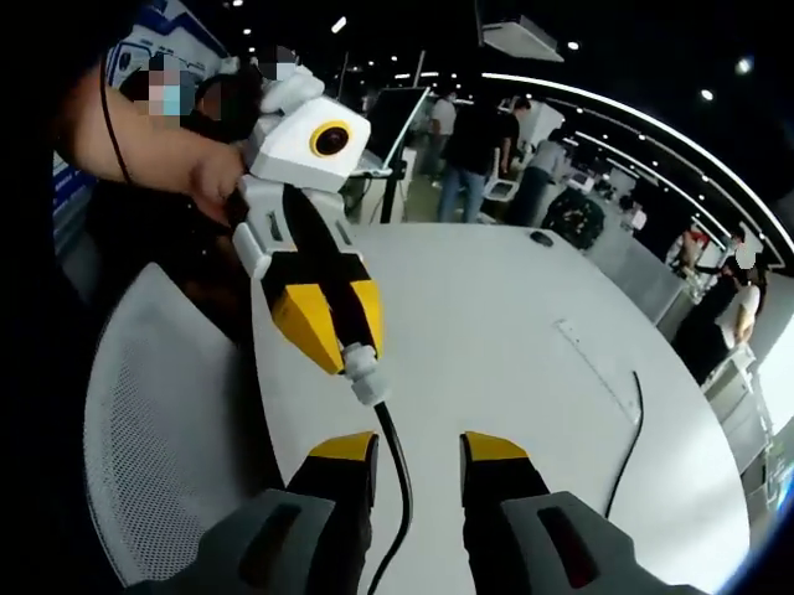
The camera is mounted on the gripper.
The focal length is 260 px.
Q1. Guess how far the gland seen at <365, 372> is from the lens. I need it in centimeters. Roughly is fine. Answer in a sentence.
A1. The estimated depth of the gland seen at <365, 372> from the camera is 12 cm.

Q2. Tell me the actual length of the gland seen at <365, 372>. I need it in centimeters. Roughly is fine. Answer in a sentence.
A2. From one end to the other, the gland seen at <365, 372> is roughly 3 cm.

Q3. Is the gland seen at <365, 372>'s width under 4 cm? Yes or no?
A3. yes

